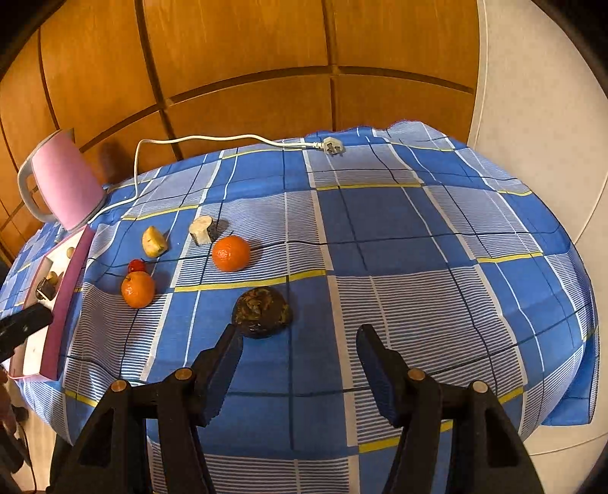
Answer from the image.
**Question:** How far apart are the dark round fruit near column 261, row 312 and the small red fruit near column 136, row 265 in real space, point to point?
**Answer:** ~17.8 cm.

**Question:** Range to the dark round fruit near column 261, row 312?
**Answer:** ~17.5 cm.

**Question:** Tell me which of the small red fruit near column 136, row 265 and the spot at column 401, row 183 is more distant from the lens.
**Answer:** The spot at column 401, row 183.

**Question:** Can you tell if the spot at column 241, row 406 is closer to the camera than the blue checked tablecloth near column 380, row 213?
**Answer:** Yes.

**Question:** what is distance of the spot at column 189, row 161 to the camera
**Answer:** ~43.9 cm.

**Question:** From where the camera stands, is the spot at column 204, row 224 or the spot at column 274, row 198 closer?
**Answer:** The spot at column 204, row 224.

